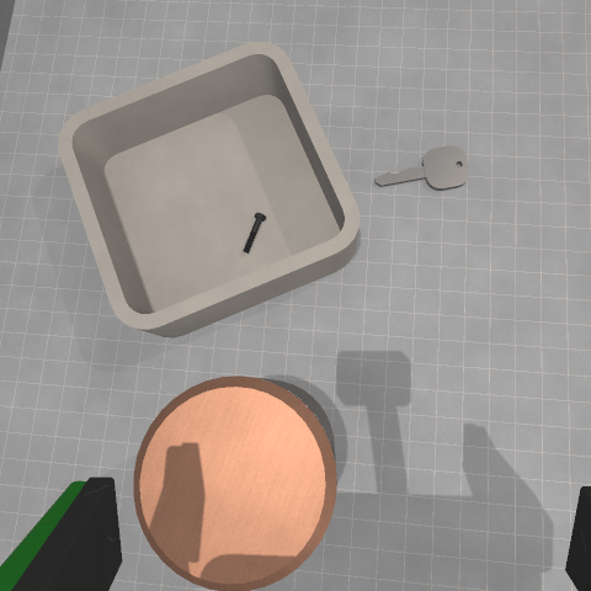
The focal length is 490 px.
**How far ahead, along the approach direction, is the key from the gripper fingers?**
~21.5 centimeters

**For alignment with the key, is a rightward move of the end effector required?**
yes

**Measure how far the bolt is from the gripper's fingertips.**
~20.7 centimeters

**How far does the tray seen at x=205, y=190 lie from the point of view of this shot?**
~31.0 centimeters

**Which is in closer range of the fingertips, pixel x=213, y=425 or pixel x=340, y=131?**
pixel x=213, y=425

